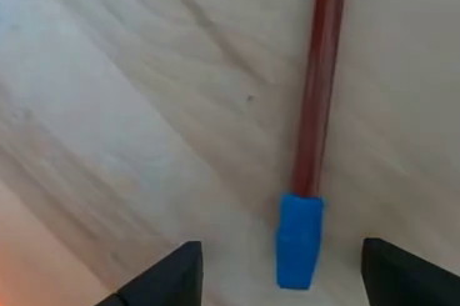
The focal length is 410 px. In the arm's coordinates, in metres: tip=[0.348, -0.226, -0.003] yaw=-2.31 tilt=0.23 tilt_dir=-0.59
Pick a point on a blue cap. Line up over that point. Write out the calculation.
Blue cap: at (296, 242)
Spot straight below the gripper: (280, 252)
Error right in the picture: about 0.004 m
Error up in the picture: about 0.003 m
Picture right, in the arm's axes = (cos(yaw), sin(yaw)) = (cos(-2.31), sin(-2.31)) = (-0.674, -0.739)
Picture up, in the arm's axes = (-sin(yaw), cos(yaw)) = (0.739, -0.674)
Move = error right * picture right + error up * picture up = 0.004 * (-0.674, -0.739) + 0.003 * (0.739, -0.674) = (0.000, -0.005) m
Target = tip + move = (0.348, -0.226) + (0.000, -0.005) = (0.348, -0.231) m
Distance to move = sqrt(0.000^2 + (-0.005)^2) = 0.005 m
Lined up to begin with (within 0.02 m)? 0.005 < 0.02, so yes
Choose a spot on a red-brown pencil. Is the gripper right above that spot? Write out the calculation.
Red-brown pencil: at (321, 78)
Spot straight below the gripper: (280, 252)
Error right in the picture: about 0.010 m
Error up in the picture: about 0.046 m
Picture right, in the arm's axes = (cos(yaw), sin(yaw)) = (cos(-2.31), sin(-2.31)) = (-0.674, -0.739)
Picture up, in the arm's axes = (-sin(yaw), cos(yaw)) = (0.739, -0.674)
Move = error right * picture right + error up * picture up = 0.010 * (-0.674, -0.739) + 0.046 * (0.739, -0.674) = (0.027, -0.038) m
Target = tip + move = (0.348, -0.226) + (0.027, -0.038) = (0.375, -0.264) m
Distance to move = sqrt(0.027^2 + (-0.038)^2) = 0.047 m
Lined up (within 0.02 m)? 0.047 >= 0.02, so no
